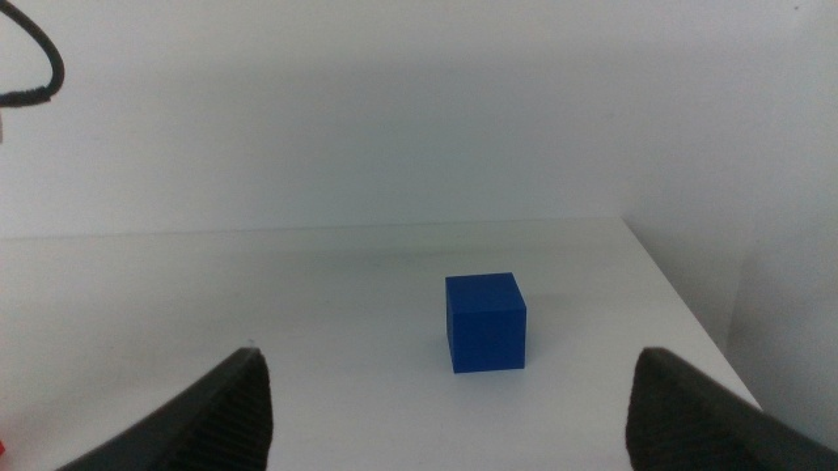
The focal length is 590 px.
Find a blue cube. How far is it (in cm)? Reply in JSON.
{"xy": [485, 322], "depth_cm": 39.5}
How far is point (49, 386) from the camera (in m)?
0.41
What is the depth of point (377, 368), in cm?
43.0
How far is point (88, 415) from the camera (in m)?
0.39
